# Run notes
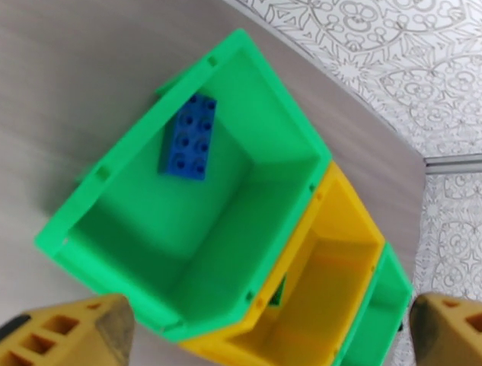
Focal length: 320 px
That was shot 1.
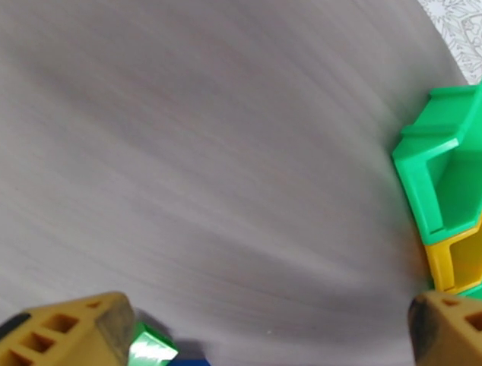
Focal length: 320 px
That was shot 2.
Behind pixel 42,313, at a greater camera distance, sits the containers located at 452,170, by 11.4 inches.
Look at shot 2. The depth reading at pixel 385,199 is 12.0 inches.
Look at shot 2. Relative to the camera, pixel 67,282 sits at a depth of 6.6 inches.
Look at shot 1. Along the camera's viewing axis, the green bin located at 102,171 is 5.4 inches out.
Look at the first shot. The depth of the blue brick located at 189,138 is 9.0 inches.
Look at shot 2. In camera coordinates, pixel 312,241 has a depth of 10.2 inches.
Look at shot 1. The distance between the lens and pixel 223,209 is 10.5 inches.
